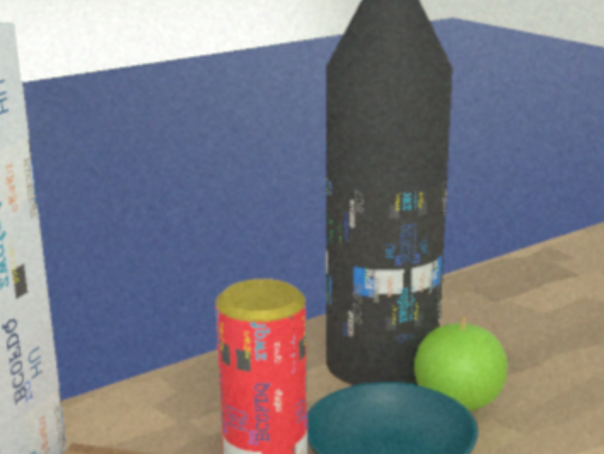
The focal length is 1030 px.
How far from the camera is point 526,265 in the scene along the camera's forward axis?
0.979 meters

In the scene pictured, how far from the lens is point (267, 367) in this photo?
0.593 metres

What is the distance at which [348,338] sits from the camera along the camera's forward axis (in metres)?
0.757

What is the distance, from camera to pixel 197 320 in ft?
8.534

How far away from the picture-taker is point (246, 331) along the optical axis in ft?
1.921

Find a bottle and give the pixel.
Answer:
[386, 178]

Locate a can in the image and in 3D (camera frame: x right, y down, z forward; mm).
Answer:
(263, 389), at (-22, 96, 598)

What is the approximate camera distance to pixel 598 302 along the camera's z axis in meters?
0.900

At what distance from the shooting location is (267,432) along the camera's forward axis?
609 mm

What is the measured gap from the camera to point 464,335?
0.714 metres
